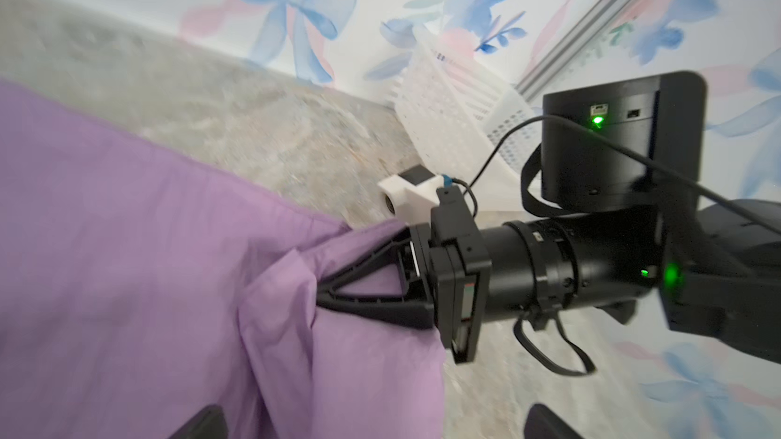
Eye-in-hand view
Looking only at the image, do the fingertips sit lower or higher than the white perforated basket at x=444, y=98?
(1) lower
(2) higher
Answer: 1
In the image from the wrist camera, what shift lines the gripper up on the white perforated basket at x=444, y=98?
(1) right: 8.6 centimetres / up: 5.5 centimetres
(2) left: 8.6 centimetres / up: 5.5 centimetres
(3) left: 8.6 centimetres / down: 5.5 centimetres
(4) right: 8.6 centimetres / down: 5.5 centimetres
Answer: 1
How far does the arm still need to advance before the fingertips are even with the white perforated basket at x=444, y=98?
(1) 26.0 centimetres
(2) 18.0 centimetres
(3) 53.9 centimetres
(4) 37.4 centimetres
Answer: 4
